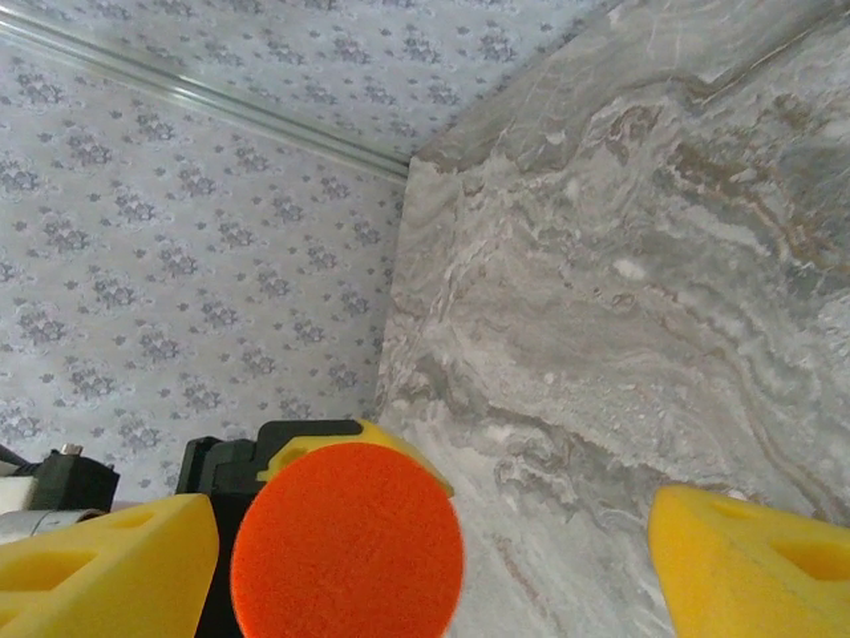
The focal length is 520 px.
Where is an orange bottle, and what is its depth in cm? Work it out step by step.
Position in the image: (347, 540)
Edges: (237, 540), (461, 540)
Span in pixels = 461 − 237 = 224 px
Physical span ≈ 4.8 cm
Depth = focal length × physical span ÷ span in pixels = 520 × 4.8 ÷ 224 = 11.1 cm
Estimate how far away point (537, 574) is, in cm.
41.4
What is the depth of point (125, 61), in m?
0.675
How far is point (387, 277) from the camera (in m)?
0.853
